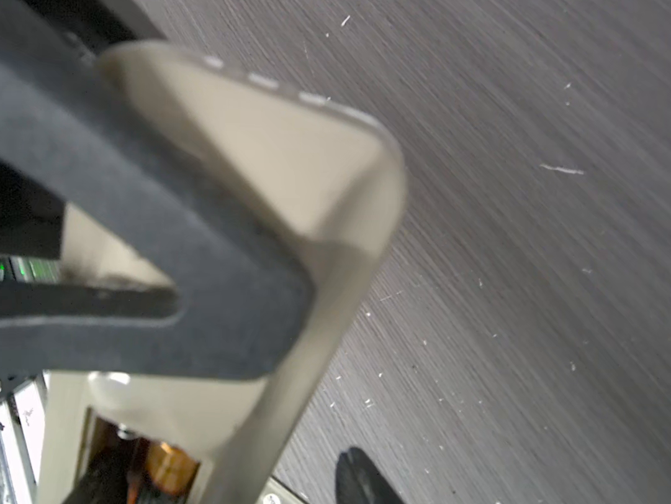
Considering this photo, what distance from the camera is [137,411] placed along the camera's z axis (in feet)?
0.217

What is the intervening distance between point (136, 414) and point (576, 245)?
0.289m

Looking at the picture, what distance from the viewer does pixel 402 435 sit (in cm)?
27.5

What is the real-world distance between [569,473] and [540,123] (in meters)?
0.197

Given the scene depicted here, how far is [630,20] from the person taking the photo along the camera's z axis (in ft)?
1.074

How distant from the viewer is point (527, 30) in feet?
1.088

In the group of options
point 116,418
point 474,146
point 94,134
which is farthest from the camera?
point 474,146

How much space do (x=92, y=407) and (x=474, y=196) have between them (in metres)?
0.280

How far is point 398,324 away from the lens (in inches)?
11.42

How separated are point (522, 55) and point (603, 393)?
0.208 m

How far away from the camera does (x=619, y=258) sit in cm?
29.3

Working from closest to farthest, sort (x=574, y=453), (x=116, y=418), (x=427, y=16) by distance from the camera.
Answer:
1. (x=116, y=418)
2. (x=574, y=453)
3. (x=427, y=16)

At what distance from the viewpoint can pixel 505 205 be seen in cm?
30.4

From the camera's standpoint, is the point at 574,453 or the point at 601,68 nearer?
the point at 574,453

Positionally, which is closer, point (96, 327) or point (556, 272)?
point (96, 327)

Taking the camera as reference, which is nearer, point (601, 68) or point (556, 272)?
point (556, 272)

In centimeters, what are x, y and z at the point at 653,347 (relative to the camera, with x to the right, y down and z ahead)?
(16.7, 4.7, 28.1)

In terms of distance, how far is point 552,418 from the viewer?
27.5 cm

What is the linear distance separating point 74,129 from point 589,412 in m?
0.301

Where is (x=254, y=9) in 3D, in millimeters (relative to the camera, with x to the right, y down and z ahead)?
(-73, -204, 358)

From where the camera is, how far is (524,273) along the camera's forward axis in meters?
0.294

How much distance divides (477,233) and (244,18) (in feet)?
0.840

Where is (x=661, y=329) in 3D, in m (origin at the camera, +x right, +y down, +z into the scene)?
(0.172, 0.038, 0.283)
